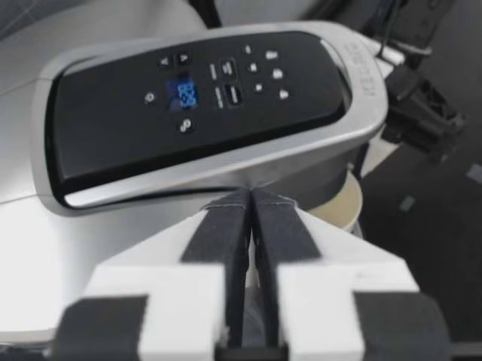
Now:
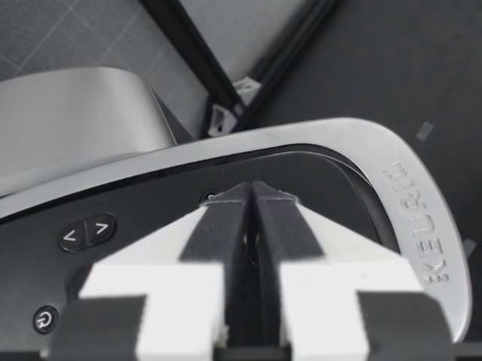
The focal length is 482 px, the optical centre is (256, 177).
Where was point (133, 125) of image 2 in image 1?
[198, 30]
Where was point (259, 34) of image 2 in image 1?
hidden
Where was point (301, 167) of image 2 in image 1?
[300, 39]
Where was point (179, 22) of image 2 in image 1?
[209, 17]
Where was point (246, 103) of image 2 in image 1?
hidden
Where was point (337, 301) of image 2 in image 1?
on the gripper
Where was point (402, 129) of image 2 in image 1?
hidden
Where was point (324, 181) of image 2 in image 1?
[312, 46]
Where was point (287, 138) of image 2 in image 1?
[292, 27]
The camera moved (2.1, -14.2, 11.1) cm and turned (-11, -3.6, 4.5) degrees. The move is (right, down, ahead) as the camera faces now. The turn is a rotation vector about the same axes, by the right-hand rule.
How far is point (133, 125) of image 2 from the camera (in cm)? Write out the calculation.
Same point in image 1: (198, 30)
Lens distortion: small
With the camera's turn undone = (198, 30) rotated by (11, 3.6, -4.5) degrees = (209, -73)
Shift in y = -73 − 125 = -198 px
Pixels from centre = -73 − 177 = -250 px
Depth = (focal length × move down − pixels from centre × move ahead) ÷ shift = (482 × (-14.2) − (-250) × 11.1) ÷ (-198) = (-6844.4 − (-2775)) ÷ (-198) = -4069.4 ÷ (-198) = 20.6 cm
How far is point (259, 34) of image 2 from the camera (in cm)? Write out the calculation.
Same point in image 1: hidden, so can't triangulate
Estimated depth ≈ 46.5 cm
